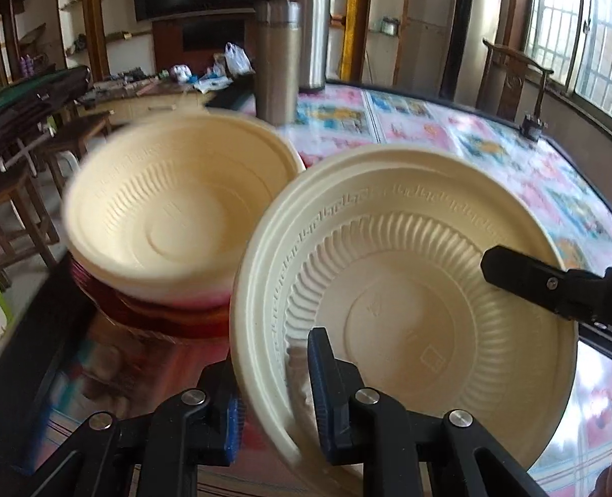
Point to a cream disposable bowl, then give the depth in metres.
column 404, row 308, 0.14 m
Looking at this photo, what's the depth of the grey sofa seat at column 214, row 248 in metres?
There isn't a grey sofa seat in this view.
